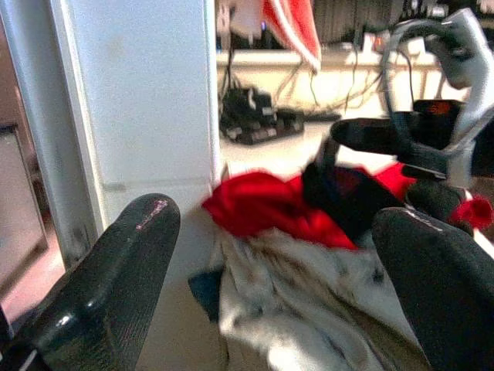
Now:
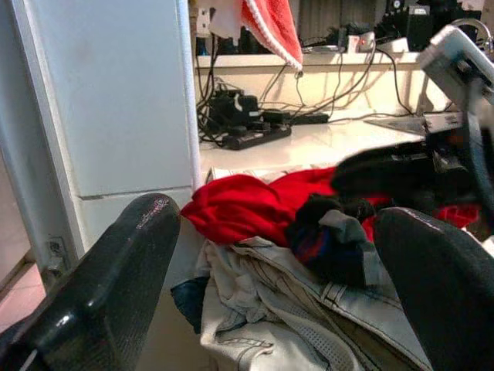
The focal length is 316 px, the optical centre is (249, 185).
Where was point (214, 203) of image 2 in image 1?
[233, 198]
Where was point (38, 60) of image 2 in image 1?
[71, 54]
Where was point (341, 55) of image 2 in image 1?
[356, 54]
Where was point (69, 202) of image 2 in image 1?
[93, 190]
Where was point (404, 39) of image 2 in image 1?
[421, 40]
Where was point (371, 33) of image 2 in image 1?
[387, 33]
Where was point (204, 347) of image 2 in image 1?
[224, 336]
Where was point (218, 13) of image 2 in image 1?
[238, 11]
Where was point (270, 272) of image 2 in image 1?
[286, 265]
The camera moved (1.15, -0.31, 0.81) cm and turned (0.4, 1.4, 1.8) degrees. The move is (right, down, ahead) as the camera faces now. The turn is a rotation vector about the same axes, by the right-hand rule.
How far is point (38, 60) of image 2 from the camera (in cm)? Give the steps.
Same point in image 1: (71, 54)
Lens distortion: small
Corrected for the turn = (71, 54) rotated by (-0.4, -1.4, -1.8) degrees = (57, 61)
Shift in x = 57 - 38 = 19 px
Pixels from centre = 57 - 249 = -192 px
Depth = (focal length · move right - pixels from centre · move ahead) / shift = (316 · 1.15 - (-192) · 0.81) / 19 = (363.4 - (-155.52)) / 19 = 518.92 / 19 = 27.3 cm
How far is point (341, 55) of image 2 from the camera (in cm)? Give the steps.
Same point in image 1: (356, 54)
Lens distortion: small
Corrected for the turn = (356, 54) rotated by (-0.4, -1.4, -1.8) degrees = (343, 54)
Shift in x = 343 - 341 = 2 px, too small to triangulate
Depth by eye ≈ 107.9 cm
